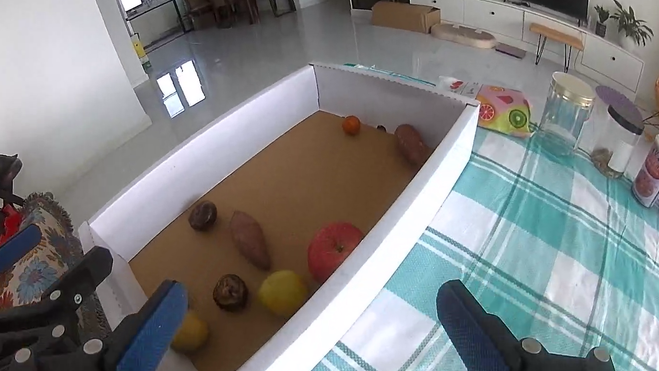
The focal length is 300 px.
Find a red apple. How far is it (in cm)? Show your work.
Location: (336, 240)
Edge pixels: (309, 270), (350, 223)
Size in pixels = √((350 - 309)² + (270 - 223)²) = 62 px
Actual size ≈ 6.3 cm
Distance from the camera = focal length · actual size / size in pixels = 300 · 6.3 / 62 = 30.5 cm
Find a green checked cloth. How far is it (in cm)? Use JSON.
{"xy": [555, 246], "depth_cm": 27.8}
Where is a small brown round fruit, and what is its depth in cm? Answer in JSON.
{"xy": [229, 294], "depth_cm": 29.9}
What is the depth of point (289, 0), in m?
3.615
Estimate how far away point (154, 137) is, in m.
1.745
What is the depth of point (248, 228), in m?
0.343
